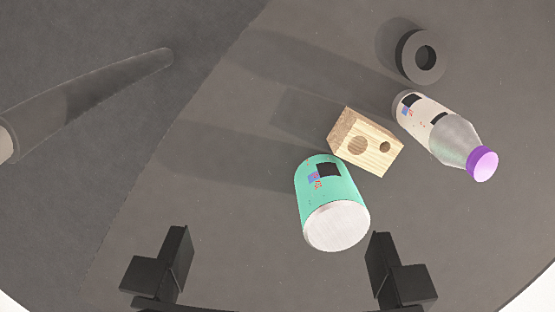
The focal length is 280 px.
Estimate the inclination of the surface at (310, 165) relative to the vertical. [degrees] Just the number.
0
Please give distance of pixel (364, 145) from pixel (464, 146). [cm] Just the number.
12.5
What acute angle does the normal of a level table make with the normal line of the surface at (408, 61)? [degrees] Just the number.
0
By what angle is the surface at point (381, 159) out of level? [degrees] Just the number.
0
